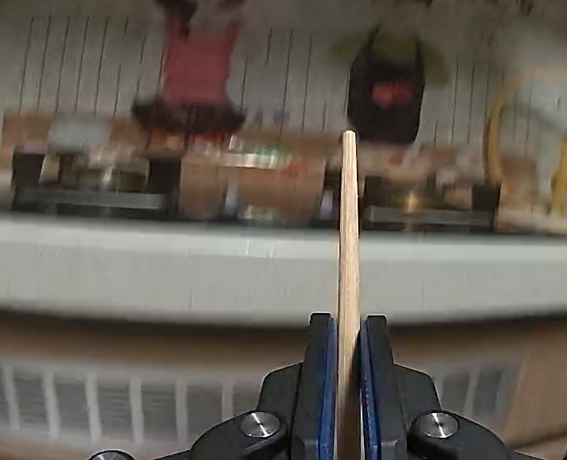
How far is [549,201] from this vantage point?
3.245ft

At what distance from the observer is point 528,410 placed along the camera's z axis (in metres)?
0.44

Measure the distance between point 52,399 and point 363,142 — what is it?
0.76 m

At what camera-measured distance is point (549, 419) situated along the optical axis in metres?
0.45

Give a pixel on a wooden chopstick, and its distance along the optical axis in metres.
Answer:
(349, 265), 0.143 metres

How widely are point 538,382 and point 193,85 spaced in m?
0.76

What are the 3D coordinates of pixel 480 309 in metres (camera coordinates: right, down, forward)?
(0.163, 0.068, 0.384)

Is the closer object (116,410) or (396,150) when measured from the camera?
(116,410)

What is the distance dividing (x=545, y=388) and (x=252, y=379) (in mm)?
306

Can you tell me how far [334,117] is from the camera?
0.94m

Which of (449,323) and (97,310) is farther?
(449,323)

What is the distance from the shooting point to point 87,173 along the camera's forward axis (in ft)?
1.98

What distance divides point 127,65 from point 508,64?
815mm

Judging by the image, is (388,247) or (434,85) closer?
(388,247)

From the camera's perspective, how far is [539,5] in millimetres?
967

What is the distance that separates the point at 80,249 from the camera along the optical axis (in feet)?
1.06

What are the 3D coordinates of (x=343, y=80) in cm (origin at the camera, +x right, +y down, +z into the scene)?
(11.5, -29.4, 92.9)

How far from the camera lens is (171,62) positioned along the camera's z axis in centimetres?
87.2
